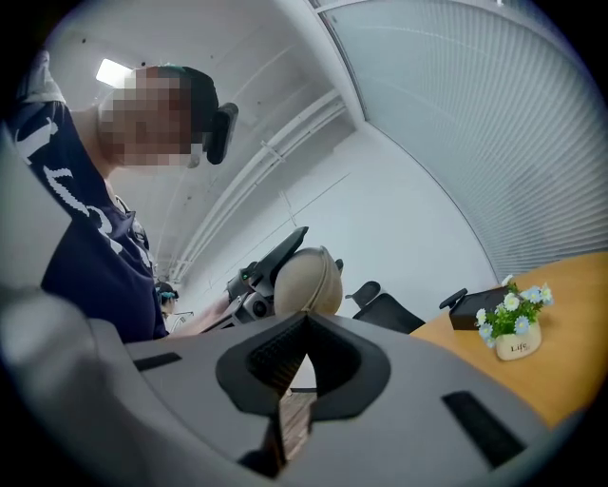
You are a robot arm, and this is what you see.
> Q: distance between the surface at [218, 264] and the surface at [400, 252]? Answer in m. Just the number.
3.20
> Of the surface at [218, 264] and the surface at [380, 121], which is a longer way from the camera?
surface at [218, 264]
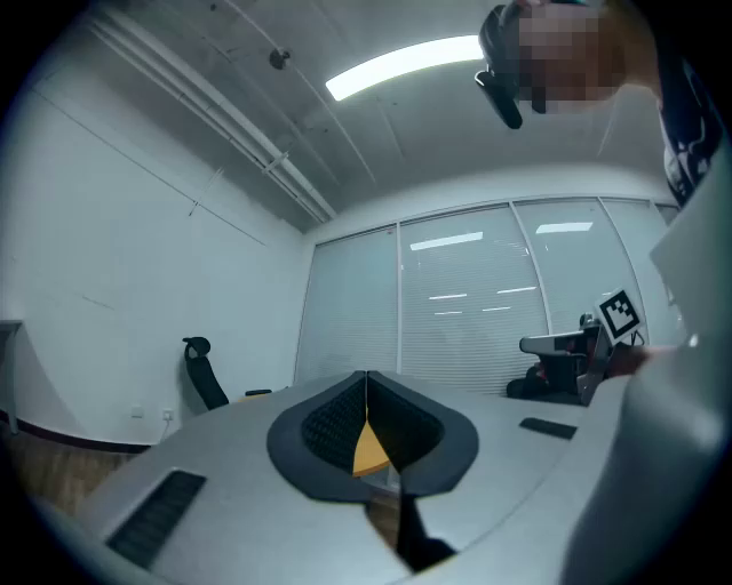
> Q: distance between the surface at [432, 235] and the surface at [483, 358]? Answer in m. Just the number.
1.11
> Of the surface at [412, 263] and the surface at [483, 358], which is a longer way from the camera?
surface at [412, 263]
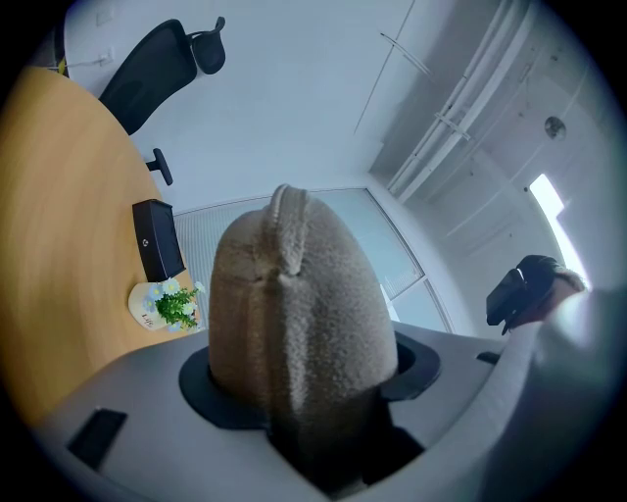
> Q: distance between the surface at [380, 276] and the surface at [185, 195]? Answer in m. Just the number.
1.65
> Of the surface at [396, 212] and the surface at [217, 157], which is a longer way from the camera?
surface at [396, 212]
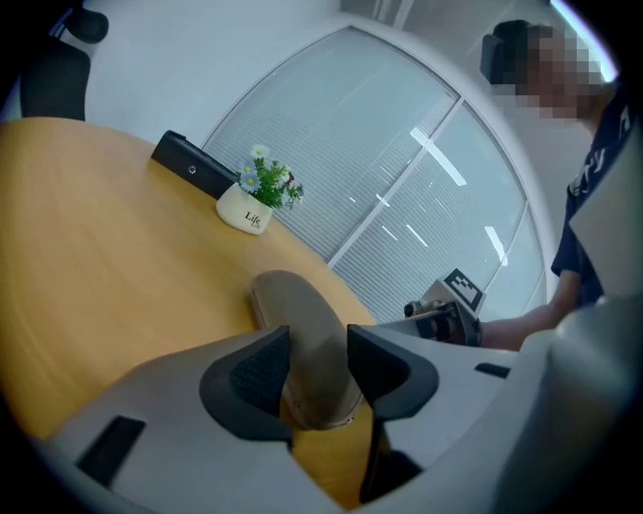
> Q: distance between the surface at [347, 118] and the surface at [243, 129]? Answer in m. Just the number.
0.62
> Of the surface at [254, 233] and the surface at [273, 182], which is a longer way from the camera?
surface at [254, 233]
